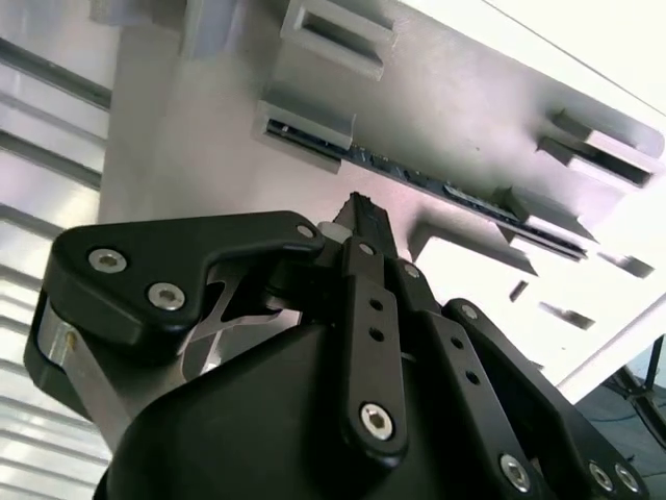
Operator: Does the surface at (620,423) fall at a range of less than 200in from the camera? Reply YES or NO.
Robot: YES
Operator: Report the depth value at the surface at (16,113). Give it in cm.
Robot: 17.7cm
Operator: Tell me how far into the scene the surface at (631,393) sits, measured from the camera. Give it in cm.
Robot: 99.8cm
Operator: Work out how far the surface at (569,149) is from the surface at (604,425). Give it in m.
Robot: 1.941m
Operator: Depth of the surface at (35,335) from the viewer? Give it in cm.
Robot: 8.3cm
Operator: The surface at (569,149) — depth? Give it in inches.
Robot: 6.1in
